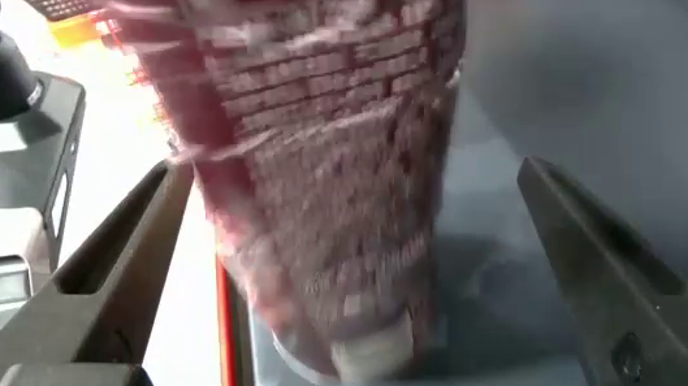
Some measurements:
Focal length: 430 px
the point at 397,377 distance from lens = 17.2 centimeters
which farther the point at 592,61 or the point at 449,290 = the point at 592,61
closest to lens, the point at 0,191 or the point at 536,31 = the point at 536,31
the point at 397,377 distance from the point at 592,61 = 22.9 centimeters
sensor-to-point at 522,256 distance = 19.7 centimeters
